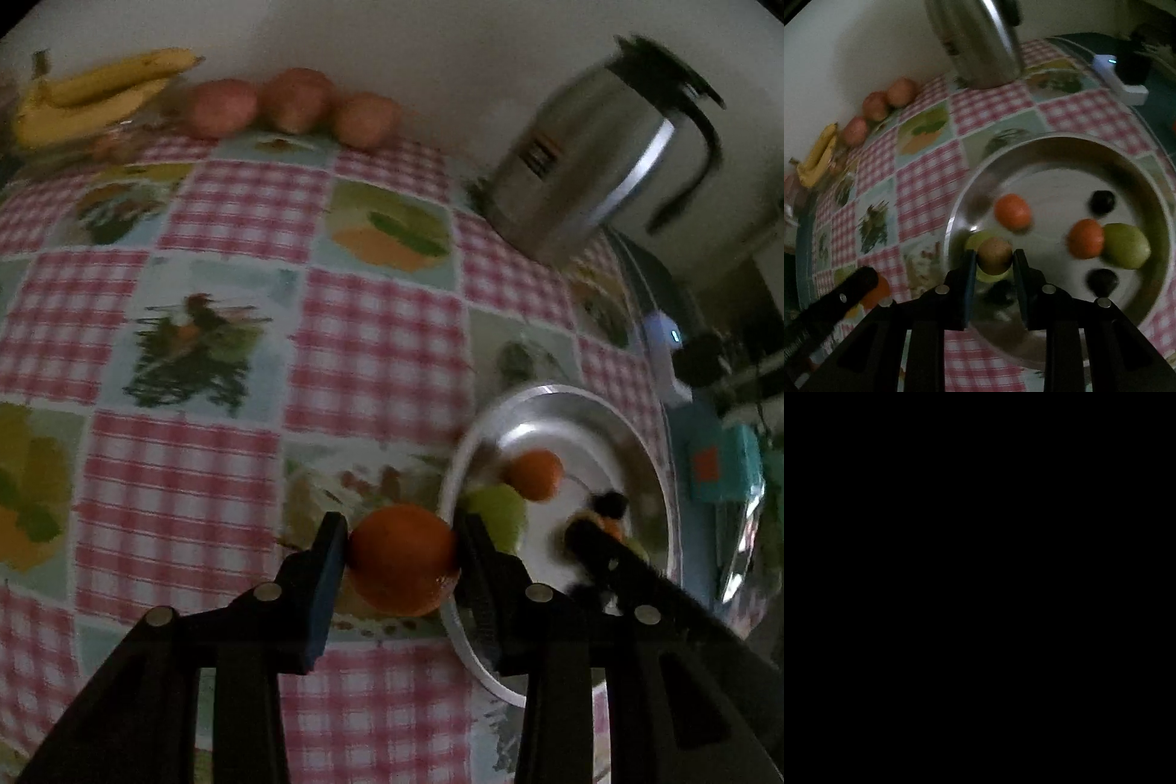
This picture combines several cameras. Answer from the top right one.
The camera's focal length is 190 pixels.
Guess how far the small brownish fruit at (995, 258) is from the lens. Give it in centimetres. The camera is separated from the small brownish fruit at (995, 258) by 11.2 cm.
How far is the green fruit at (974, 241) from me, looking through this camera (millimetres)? The estimated depth of the green fruit at (974, 241) from the camera is 170 mm.
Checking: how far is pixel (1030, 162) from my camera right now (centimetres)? From the lens, pixel (1030, 162) is about 19.8 cm away.
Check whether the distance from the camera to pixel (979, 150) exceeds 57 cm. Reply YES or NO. NO
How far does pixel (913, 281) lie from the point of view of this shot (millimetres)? Measured from the camera, pixel (913, 281) is 214 mm away.
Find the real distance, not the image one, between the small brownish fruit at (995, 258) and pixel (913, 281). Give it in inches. Between the small brownish fruit at (995, 258) and pixel (913, 281), the distance is 6.3 in.
